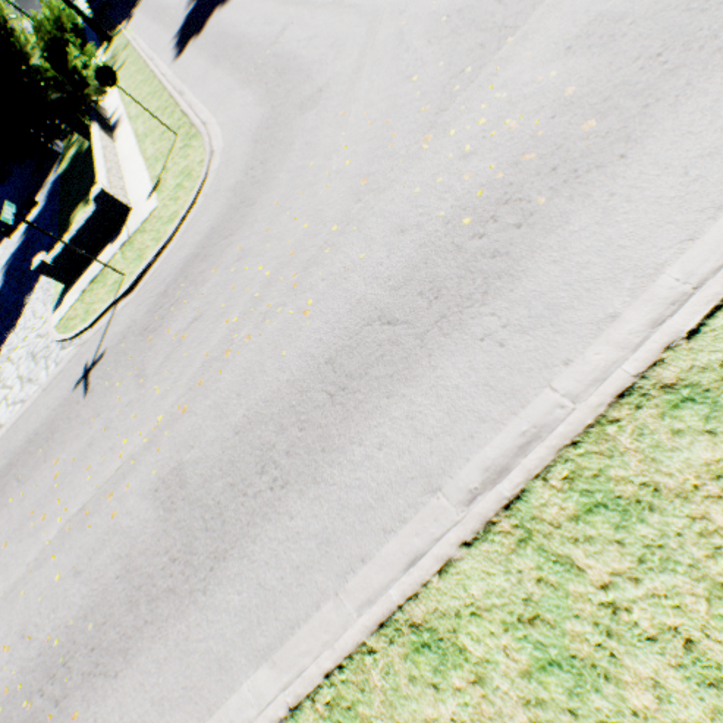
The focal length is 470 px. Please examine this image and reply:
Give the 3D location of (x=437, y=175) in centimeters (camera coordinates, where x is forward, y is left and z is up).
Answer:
(596, -101, 246)

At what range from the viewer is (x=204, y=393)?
23.5 ft

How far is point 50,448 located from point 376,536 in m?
8.01

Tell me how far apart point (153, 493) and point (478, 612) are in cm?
504

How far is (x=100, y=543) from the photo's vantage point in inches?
284

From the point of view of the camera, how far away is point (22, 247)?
767 inches

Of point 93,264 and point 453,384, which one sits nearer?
point 453,384

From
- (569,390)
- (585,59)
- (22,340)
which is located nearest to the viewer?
(569,390)

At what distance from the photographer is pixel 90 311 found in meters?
11.3

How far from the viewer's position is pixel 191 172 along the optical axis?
1119 centimetres

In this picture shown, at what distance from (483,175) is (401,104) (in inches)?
102

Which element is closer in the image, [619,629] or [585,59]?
[619,629]

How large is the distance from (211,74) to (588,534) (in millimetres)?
16093

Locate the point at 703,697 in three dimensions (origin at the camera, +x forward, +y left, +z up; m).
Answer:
(2.74, -1.94, -1.89)

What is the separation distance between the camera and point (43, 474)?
9306 mm

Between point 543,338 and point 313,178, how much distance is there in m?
5.24

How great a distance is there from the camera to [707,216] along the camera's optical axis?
3.75 metres

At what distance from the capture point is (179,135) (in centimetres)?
1301

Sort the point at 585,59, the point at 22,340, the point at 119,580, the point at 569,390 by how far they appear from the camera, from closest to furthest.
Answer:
the point at 569,390 < the point at 585,59 < the point at 119,580 < the point at 22,340

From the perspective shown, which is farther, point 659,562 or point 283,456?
point 283,456

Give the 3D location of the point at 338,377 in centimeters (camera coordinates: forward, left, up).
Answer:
(562, 27, -17)

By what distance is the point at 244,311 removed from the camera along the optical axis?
7407 millimetres

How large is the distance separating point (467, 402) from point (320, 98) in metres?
7.32
